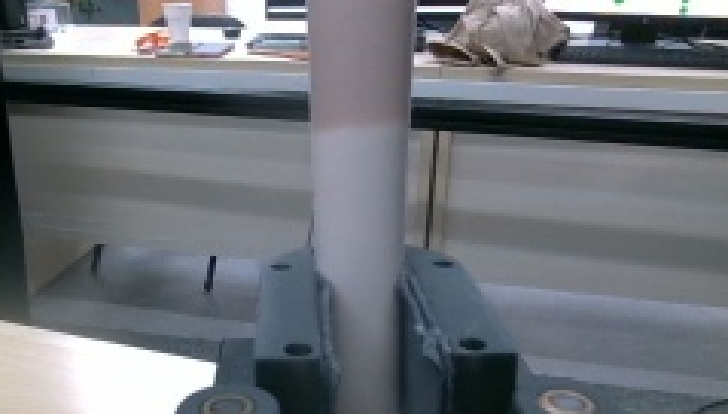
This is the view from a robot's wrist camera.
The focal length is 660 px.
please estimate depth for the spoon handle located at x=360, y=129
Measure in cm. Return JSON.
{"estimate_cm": 9}
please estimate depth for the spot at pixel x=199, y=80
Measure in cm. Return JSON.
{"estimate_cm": 136}
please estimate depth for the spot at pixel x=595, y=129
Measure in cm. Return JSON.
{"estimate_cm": 109}
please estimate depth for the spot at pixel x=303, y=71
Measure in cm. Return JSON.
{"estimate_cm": 146}
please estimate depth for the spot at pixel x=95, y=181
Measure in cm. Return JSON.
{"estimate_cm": 167}
